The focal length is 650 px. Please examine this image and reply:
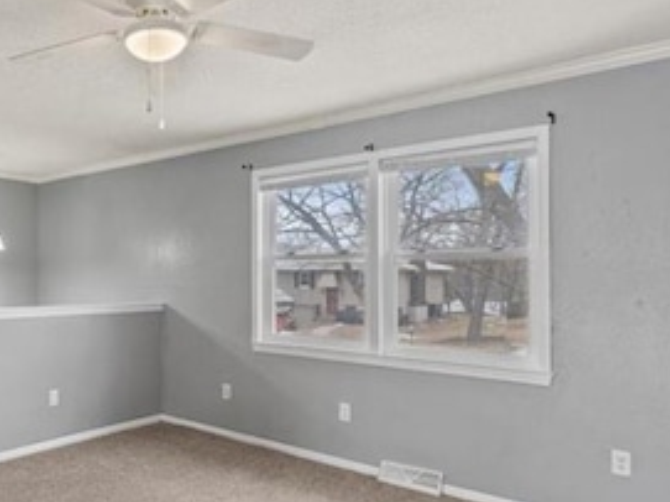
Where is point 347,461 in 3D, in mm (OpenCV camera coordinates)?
(36, 1432, 4502)

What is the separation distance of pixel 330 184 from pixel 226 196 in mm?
926

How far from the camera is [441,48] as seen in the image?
3437 millimetres

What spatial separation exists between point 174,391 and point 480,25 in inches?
147

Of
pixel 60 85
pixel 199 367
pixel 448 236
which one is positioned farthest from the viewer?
pixel 199 367

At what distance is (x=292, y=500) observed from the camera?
3.78 metres

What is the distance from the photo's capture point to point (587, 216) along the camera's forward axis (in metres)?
3.81

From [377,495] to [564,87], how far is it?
2.49 m

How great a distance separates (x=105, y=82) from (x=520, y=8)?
84.3 inches

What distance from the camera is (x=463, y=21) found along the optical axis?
3100 mm

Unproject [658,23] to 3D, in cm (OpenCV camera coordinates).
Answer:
(133, -98, 332)

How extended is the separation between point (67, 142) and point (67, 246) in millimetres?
1668

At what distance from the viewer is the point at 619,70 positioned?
3.75 meters

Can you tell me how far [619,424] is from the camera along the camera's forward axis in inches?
145

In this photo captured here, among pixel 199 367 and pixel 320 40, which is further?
pixel 199 367

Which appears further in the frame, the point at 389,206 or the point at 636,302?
the point at 389,206

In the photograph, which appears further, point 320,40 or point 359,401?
point 359,401

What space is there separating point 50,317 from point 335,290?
6.95 feet

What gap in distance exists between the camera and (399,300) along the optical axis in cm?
446

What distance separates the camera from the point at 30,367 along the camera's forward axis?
4.32 meters

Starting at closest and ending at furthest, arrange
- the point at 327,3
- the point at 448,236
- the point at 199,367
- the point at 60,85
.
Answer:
1. the point at 327,3
2. the point at 60,85
3. the point at 448,236
4. the point at 199,367

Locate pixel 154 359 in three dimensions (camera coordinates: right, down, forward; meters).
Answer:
(-1.60, 0.96, 5.45)

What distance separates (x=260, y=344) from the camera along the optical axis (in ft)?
16.2
